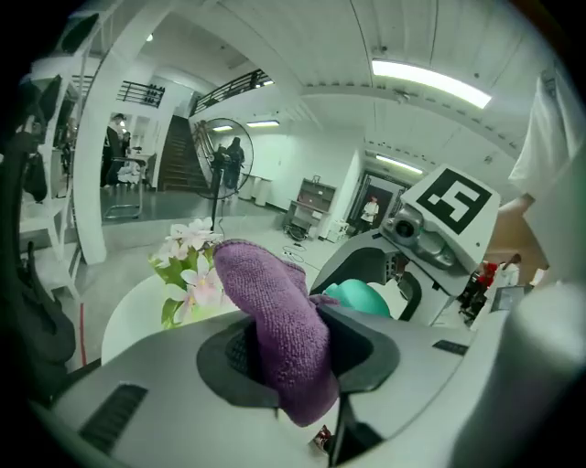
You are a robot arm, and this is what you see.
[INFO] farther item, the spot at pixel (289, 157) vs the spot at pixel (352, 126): The spot at pixel (289, 157)
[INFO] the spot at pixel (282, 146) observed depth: 3.53 metres
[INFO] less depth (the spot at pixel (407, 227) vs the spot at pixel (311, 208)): The spot at pixel (407, 227)
